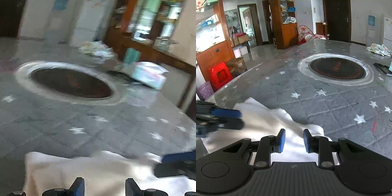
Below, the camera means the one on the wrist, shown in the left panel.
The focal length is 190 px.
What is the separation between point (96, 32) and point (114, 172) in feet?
14.579

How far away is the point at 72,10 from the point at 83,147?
4.357 m

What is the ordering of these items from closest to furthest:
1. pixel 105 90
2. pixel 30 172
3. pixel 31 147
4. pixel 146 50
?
pixel 30 172
pixel 31 147
pixel 105 90
pixel 146 50

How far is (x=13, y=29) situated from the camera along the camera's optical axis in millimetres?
3847

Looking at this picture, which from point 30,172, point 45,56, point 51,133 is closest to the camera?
point 30,172

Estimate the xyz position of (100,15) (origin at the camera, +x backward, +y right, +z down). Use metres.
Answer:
(-3.914, 0.029, -1.885)

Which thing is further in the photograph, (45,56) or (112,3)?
(112,3)

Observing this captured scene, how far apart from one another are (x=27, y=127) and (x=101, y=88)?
29.6 centimetres

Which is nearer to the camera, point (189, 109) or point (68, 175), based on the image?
point (68, 175)

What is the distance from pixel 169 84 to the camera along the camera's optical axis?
2.550m

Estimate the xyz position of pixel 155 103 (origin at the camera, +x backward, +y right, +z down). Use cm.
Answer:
(-55.1, 17.5, 1.3)

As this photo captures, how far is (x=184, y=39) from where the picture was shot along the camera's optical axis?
2.352 meters

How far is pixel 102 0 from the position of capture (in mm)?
3782

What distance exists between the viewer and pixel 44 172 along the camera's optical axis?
0.171 metres

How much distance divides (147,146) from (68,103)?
0.180m

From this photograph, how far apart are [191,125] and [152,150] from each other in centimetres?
25.5

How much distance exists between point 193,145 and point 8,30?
449.2 cm

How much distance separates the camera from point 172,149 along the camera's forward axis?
13.18 inches

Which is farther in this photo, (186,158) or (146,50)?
(146,50)

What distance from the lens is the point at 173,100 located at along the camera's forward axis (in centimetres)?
246.1

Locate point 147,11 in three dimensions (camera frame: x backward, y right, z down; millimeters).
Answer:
(-3887, 1090, -2033)

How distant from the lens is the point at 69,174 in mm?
176

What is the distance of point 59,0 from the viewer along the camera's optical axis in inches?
151.44
